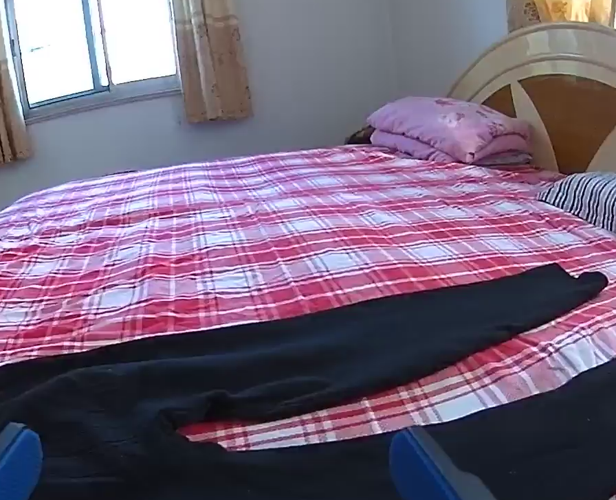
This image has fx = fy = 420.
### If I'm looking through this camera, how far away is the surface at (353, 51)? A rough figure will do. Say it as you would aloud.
two hundred thirty-nine centimetres

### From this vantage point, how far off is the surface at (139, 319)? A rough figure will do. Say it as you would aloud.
forty-eight centimetres

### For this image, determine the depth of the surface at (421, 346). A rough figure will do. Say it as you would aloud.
forty-three centimetres

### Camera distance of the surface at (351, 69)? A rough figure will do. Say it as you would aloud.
two hundred forty-two centimetres

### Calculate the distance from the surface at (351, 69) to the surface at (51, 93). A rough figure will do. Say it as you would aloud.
one hundred eighty-one centimetres

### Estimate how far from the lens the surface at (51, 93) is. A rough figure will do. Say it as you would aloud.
two hundred five centimetres

